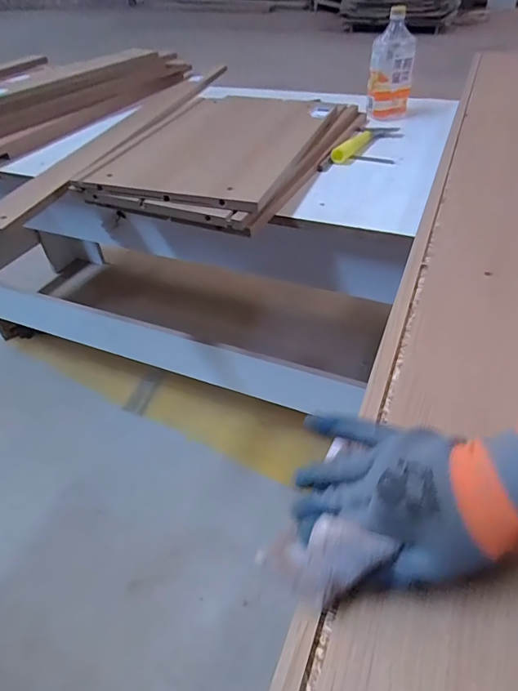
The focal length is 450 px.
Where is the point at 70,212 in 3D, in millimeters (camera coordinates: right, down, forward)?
(-428, -302, 1030)

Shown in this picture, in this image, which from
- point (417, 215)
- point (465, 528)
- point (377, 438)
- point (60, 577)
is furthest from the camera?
point (60, 577)

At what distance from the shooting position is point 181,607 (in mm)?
983

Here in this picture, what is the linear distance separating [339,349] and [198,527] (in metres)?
0.850

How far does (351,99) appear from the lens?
3.655 ft

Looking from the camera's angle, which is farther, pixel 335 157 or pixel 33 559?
pixel 33 559

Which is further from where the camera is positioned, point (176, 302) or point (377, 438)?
point (176, 302)

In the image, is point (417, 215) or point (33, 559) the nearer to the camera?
point (417, 215)

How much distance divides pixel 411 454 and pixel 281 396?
2.829 feet

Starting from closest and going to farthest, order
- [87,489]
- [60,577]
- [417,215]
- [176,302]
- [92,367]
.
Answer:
[417,215] → [60,577] → [87,489] → [92,367] → [176,302]

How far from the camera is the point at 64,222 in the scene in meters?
1.065

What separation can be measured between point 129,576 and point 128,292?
3.886 ft

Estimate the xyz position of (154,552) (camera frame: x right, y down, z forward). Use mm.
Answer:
(-247, 491, 1075)

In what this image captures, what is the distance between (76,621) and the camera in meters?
0.973

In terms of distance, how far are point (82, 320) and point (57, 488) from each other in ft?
1.568

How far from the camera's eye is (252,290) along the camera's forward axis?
65.97 inches

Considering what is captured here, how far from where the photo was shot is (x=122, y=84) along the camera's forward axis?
50.14 inches

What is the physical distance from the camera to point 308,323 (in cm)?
167.2

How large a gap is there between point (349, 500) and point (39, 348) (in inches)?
62.88

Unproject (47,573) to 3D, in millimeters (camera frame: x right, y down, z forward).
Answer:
(-498, 538, 1068)

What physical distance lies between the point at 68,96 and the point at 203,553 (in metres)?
1.210

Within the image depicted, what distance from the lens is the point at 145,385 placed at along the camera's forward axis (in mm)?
1490

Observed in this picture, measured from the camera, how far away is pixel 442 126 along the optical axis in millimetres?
1046
